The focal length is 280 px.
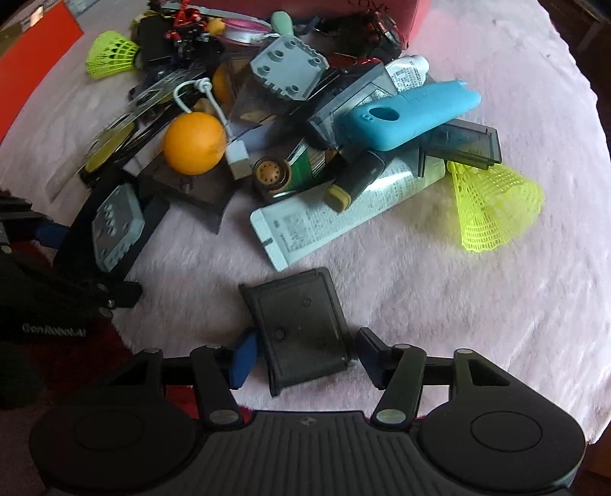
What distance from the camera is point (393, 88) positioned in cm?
14.5

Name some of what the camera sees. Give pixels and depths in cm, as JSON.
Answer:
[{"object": "pale fleece cover", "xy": [477, 267], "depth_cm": 15.9}]

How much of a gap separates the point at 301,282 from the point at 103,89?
1.044ft

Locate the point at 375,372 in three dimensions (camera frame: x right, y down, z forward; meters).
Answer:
(0.026, 0.041, 0.103)

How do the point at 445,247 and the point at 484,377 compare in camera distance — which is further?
the point at 445,247

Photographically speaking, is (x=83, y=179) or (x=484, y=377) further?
(x=83, y=179)

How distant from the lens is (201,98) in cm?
16.9

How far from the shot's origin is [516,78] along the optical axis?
20.1 cm

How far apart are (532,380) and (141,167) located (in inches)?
12.90

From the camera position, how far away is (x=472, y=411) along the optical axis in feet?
0.174

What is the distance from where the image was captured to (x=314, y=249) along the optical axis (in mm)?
163

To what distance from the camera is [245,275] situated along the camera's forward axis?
168 mm

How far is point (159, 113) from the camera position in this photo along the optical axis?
0.609 feet

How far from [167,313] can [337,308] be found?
0.343 feet

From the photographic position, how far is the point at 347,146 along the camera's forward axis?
15.3cm

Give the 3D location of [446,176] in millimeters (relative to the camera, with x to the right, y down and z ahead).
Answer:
(97, -63, 176)

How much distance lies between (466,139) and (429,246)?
0.082 m

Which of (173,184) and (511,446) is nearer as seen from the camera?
(511,446)
